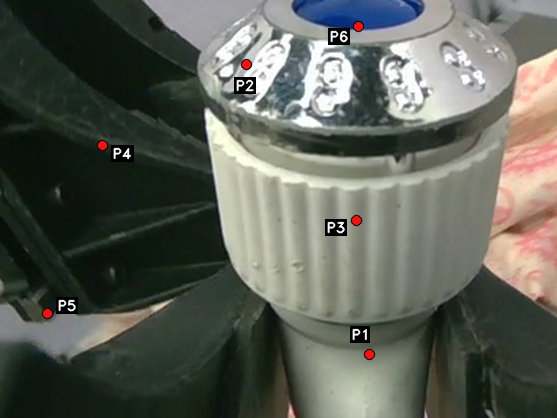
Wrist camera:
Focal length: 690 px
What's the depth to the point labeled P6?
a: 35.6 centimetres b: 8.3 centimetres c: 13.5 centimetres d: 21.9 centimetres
b
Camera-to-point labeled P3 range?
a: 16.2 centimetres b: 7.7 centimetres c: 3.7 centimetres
b
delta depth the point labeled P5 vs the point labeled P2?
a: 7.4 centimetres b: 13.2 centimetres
b
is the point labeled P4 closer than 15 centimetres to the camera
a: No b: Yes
a
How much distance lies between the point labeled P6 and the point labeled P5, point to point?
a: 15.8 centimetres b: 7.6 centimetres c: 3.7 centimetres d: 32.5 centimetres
a
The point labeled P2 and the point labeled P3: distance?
2.2 centimetres
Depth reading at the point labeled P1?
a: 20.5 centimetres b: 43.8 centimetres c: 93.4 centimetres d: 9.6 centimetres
d
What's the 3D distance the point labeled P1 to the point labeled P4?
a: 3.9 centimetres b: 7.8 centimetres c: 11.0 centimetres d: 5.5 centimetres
c
